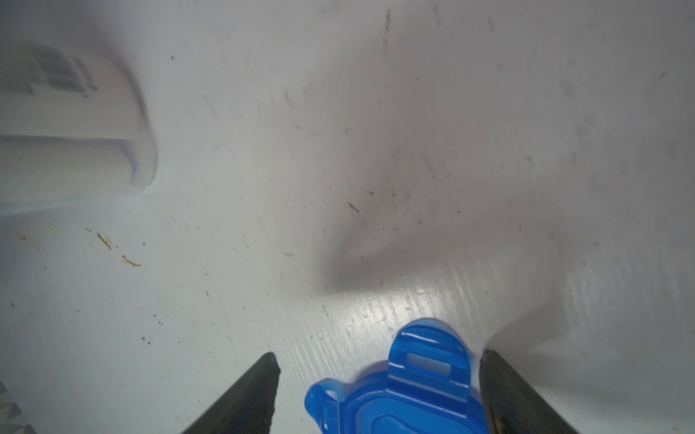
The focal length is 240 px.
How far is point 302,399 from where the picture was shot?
141mm

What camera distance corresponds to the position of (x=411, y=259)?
3.69 inches

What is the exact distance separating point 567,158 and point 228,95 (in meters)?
0.127

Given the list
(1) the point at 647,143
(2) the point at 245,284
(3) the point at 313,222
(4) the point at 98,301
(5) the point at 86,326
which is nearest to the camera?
(1) the point at 647,143

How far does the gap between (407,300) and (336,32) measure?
3.75 inches

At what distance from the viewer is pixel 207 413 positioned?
0.067 m

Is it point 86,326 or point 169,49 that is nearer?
point 169,49

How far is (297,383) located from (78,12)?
0.214 meters

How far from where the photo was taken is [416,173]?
0.085 meters

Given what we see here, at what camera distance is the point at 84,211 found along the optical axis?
174 mm

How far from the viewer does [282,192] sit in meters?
0.108

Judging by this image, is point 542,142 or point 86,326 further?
point 86,326

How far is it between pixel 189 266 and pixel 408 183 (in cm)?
14.1

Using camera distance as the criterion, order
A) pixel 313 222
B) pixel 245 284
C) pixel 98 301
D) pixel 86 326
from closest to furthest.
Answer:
pixel 313 222 < pixel 245 284 < pixel 98 301 < pixel 86 326

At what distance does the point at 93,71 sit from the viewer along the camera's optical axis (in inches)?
4.41

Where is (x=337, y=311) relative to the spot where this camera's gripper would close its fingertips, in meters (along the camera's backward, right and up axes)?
(-0.019, -0.014, 0.014)

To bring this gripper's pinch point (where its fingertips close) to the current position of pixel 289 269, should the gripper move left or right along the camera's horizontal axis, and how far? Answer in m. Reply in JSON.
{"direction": "left", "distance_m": 0.038}

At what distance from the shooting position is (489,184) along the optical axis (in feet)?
0.255

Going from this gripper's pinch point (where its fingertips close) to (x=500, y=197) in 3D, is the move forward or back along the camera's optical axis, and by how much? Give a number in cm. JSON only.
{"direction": "back", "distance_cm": 1.8}

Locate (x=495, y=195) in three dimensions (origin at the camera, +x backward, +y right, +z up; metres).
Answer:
(-0.078, 0.041, 0.010)

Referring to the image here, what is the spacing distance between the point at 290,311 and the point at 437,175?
0.095m

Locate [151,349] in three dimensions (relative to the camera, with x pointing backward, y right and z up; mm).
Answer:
(-193, -173, -91)

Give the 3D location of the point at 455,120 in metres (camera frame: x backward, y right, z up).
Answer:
(-0.077, 0.028, 0.032)

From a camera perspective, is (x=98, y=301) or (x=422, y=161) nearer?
(x=422, y=161)

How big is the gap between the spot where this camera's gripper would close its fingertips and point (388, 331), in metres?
0.016

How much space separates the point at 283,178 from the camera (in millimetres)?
106

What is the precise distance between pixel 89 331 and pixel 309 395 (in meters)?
0.253
